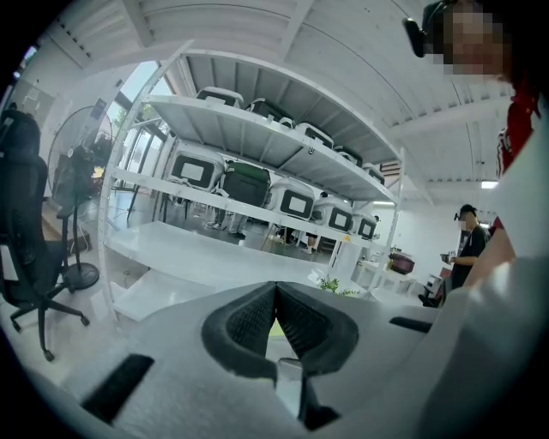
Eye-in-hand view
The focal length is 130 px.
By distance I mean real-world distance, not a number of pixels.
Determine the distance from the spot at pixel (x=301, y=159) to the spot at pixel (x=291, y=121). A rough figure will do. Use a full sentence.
Measured point to point, the spot at pixel (x=301, y=159) and the spot at pixel (x=291, y=121) are 335 mm apart.
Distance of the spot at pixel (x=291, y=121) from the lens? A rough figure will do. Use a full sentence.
The depth of the spot at pixel (x=291, y=121) is 526 mm.
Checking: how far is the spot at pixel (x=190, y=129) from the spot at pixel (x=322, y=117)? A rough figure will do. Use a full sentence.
The estimated distance from the spot at pixel (x=322, y=117) to the spot at pixel (x=190, y=129) is 1007 mm.
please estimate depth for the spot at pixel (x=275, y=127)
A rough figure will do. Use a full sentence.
Relative to the camera, the spot at pixel (x=275, y=127) sits at a depth of 546 mm.
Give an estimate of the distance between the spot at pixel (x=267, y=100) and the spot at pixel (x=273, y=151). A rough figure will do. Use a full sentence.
A string stretched from the spot at pixel (x=267, y=100) to the spot at pixel (x=273, y=151) would measure 335 mm.
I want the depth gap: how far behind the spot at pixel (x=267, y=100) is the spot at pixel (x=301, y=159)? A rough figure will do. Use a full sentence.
With the spot at pixel (x=267, y=100) set to zero depth, the spot at pixel (x=301, y=159) sits at 242 mm.
